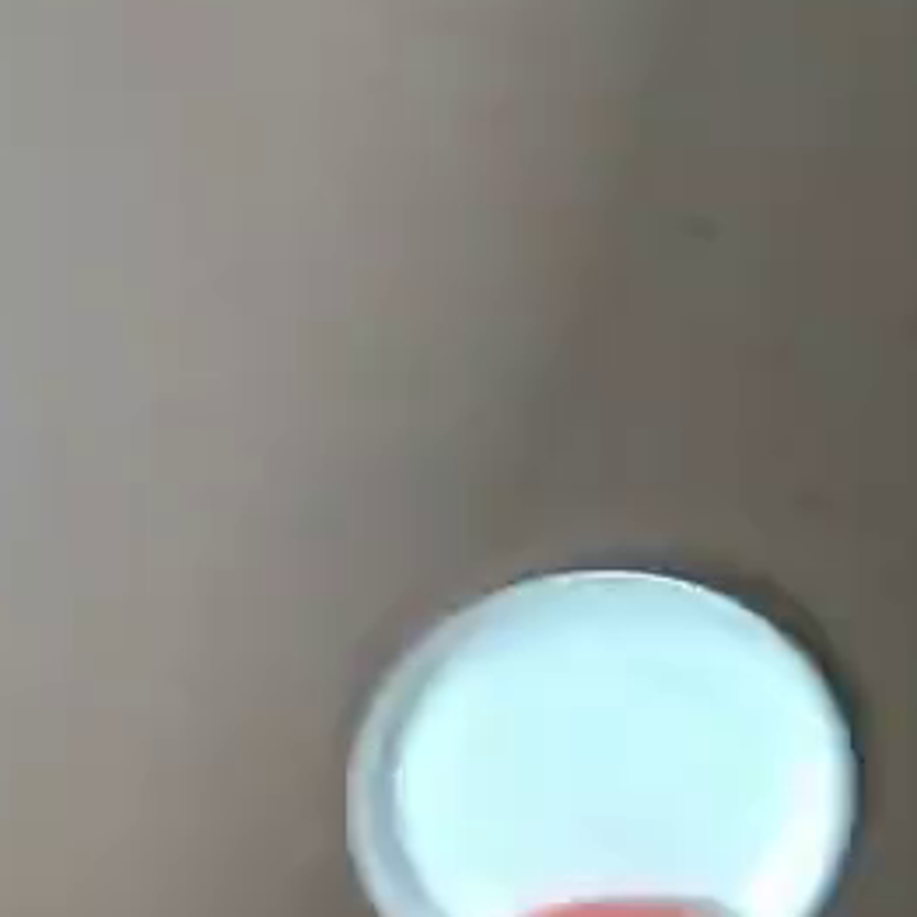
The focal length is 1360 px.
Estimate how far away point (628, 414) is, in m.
0.495
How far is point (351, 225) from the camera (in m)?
0.481
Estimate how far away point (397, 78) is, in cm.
47.1
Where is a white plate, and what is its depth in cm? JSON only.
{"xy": [600, 736], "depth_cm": 51.6}
